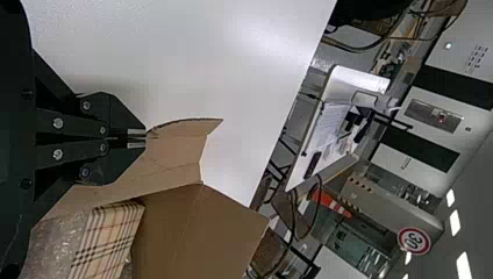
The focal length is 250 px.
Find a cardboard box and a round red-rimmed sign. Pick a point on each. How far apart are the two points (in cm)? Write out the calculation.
Cardboard box: at (200, 231), depth ≈ 26.4 cm
Round red-rimmed sign: at (413, 238), depth ≈ 402.5 cm
Gap across the image ≈ 313.5 cm
Depth gap = 402.5 - 26.4 = 376.1 cm
Straight-line distance = √(gap across the image² + depth gap²) = √(313.5² + 376.1²) = 489.6 cm
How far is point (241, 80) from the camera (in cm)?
37.4
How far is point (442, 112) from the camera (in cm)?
786.5
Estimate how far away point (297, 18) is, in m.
0.40
